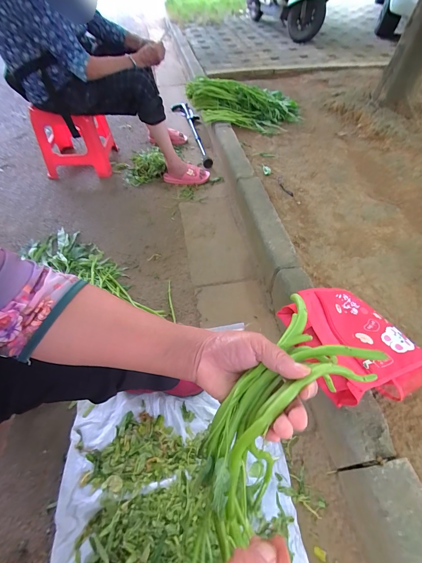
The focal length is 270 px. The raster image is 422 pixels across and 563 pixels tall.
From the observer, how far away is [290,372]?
24.8cm

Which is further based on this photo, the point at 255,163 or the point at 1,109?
the point at 1,109

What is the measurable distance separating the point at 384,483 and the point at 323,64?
2.562 metres

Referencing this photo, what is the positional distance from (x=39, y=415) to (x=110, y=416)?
0.601 ft

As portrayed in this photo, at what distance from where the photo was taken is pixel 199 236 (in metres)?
1.091

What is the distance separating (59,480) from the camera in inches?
23.78

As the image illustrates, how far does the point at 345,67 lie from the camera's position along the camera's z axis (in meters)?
2.104

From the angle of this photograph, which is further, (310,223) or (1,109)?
(1,109)

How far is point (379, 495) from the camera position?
49.6cm

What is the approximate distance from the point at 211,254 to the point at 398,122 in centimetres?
125.1

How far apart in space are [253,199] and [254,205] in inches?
1.05

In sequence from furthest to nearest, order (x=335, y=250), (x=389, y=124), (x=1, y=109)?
(x=1, y=109) → (x=389, y=124) → (x=335, y=250)

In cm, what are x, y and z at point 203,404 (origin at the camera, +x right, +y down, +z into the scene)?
(-2.0, 31.7, 70.5)

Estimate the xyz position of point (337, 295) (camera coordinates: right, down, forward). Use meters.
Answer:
(0.319, 0.037, 0.689)

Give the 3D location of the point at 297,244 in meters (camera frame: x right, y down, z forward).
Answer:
(0.291, -0.123, 0.916)

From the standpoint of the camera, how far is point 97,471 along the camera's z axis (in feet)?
1.990

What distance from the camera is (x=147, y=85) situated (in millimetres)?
1017

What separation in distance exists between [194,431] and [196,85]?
5.616 feet

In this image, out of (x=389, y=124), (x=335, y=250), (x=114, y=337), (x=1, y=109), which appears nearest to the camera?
(x=114, y=337)

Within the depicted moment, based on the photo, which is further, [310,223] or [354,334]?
[310,223]

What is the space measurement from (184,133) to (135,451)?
5.157 ft

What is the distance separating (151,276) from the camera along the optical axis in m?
0.963

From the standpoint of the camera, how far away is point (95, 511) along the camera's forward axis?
0.566m
